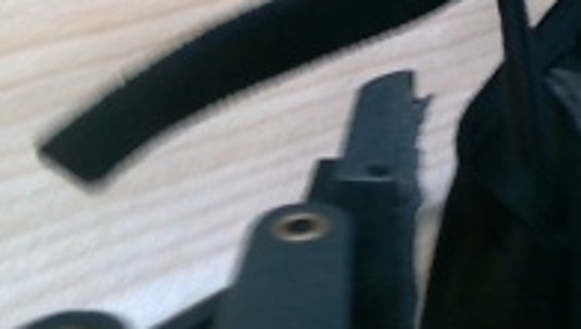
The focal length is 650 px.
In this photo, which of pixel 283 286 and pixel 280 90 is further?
pixel 280 90

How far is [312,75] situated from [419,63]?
0.033 metres

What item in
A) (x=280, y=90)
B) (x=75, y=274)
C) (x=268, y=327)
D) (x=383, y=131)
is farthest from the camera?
(x=280, y=90)

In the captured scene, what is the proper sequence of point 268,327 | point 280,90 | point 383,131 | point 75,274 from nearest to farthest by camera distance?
point 268,327 < point 383,131 < point 75,274 < point 280,90

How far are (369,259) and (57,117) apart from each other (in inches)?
4.82

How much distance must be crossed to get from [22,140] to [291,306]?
0.132 m

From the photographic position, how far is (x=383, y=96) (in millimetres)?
100

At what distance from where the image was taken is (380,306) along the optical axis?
0.264ft

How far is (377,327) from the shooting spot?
8.1cm

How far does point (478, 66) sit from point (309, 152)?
61 millimetres

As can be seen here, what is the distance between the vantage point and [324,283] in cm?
6.5

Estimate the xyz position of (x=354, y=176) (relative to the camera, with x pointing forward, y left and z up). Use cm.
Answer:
(7.9, -0.8, -0.1)

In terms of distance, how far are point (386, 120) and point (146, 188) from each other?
94 millimetres

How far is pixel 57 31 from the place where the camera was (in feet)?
0.627

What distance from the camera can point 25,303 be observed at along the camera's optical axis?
0.158 m

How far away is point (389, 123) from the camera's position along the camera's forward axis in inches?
3.57

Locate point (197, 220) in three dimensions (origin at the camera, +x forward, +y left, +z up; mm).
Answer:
(167, 22, -13)

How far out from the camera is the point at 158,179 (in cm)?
17.2

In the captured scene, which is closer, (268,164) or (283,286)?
(283,286)

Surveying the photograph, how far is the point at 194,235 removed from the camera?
0.166 m

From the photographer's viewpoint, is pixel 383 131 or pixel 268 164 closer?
pixel 383 131

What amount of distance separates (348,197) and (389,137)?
0.040ft

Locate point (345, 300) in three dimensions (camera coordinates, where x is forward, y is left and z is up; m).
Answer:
(0.062, -0.005, -0.013)
